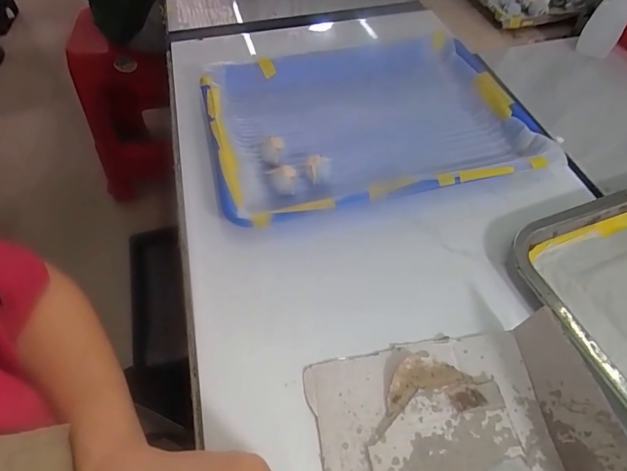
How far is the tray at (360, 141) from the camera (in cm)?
44.0
